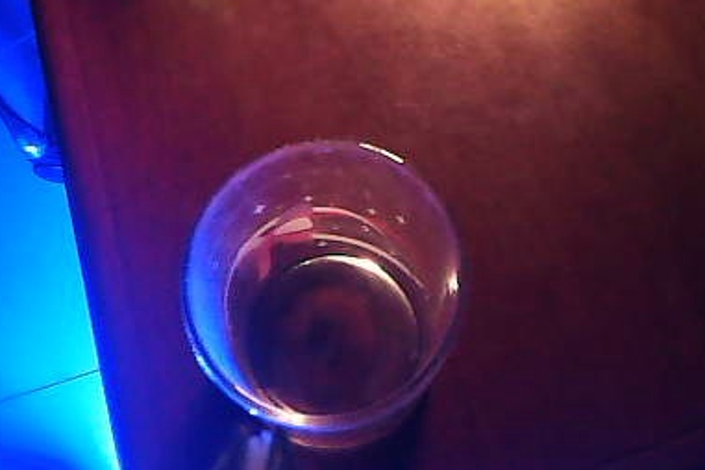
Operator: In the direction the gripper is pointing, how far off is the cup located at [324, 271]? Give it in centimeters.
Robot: Still 18.0 cm.
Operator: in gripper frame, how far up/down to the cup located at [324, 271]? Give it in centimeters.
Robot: It's 13.6 cm down.
